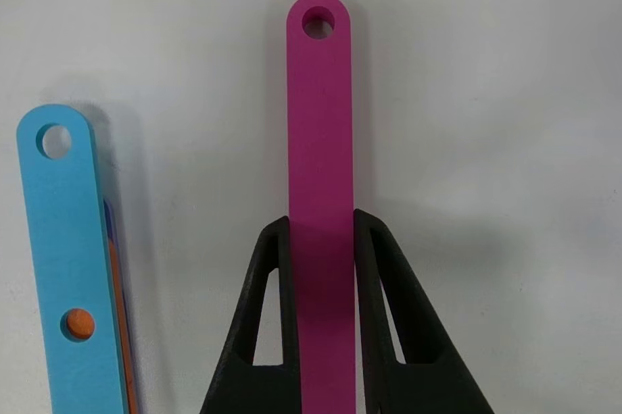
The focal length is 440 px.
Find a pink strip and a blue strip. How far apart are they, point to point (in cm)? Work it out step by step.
Pink strip: pixel (320, 154), depth ≈ 12.0 cm
Blue strip: pixel (67, 283), depth ≈ 12.0 cm
Offset across the image ≈ 7.8 cm
Depth offset = 12.0 − 12.0 = 0.0 cm
Distance = √(offset across the image² + depth offset²) = √(7.8² + 0.0²) = 7.8 cm
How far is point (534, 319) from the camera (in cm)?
13.2
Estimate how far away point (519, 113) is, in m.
0.130
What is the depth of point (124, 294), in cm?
13.2
